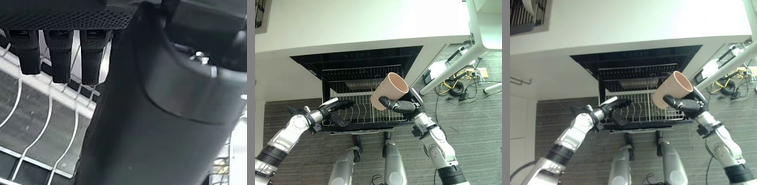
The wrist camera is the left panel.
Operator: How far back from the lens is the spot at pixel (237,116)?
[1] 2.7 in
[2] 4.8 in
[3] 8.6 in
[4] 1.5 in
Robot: 1
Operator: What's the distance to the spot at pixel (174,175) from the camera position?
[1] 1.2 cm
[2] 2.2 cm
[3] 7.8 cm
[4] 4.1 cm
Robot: 3
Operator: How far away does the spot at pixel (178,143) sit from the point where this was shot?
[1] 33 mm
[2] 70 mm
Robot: 2
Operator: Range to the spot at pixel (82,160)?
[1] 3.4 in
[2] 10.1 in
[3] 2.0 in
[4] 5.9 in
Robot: 1
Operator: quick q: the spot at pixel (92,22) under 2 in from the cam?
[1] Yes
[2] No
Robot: 2
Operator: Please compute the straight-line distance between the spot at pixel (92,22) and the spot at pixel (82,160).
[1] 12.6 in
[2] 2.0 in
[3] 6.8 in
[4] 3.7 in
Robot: 2
